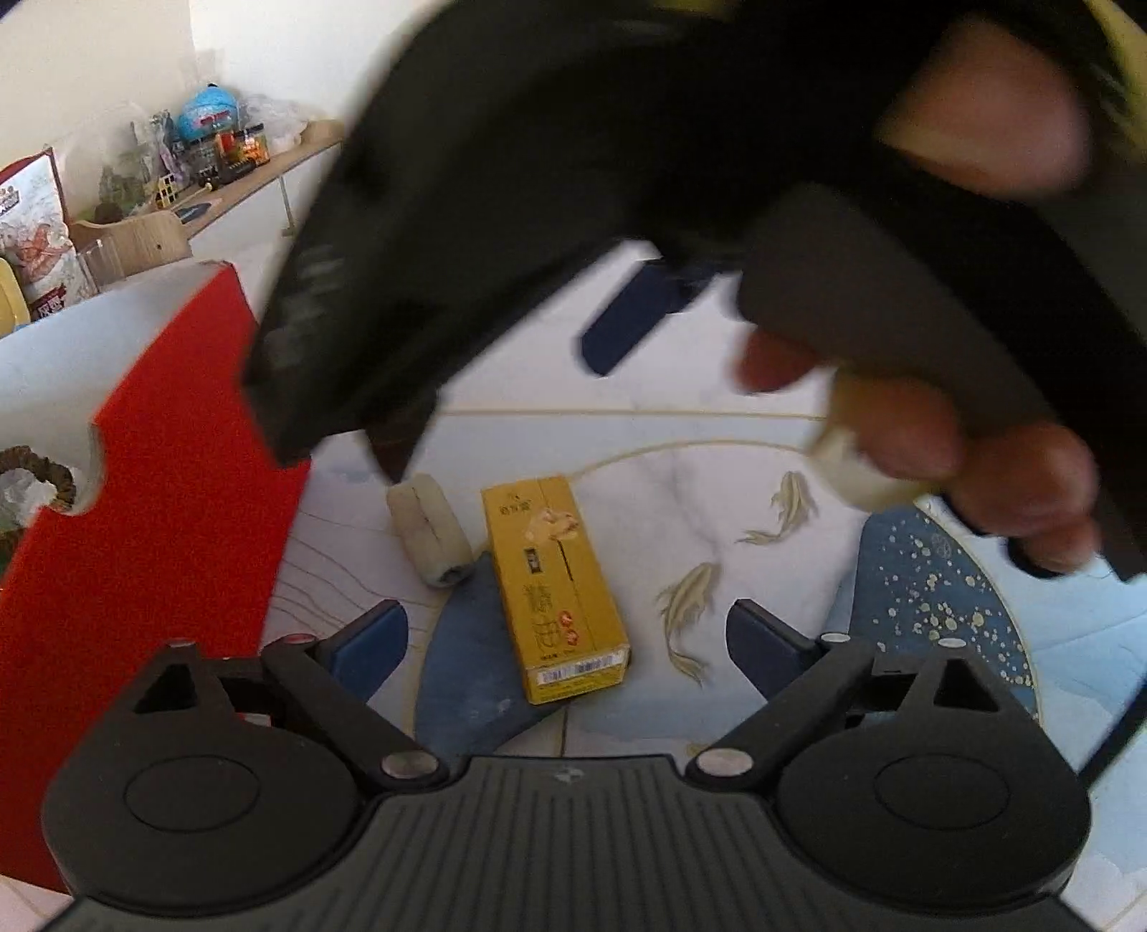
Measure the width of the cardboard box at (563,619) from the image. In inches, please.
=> 1.2 inches.
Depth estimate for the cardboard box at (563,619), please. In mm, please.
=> 149 millimetres.
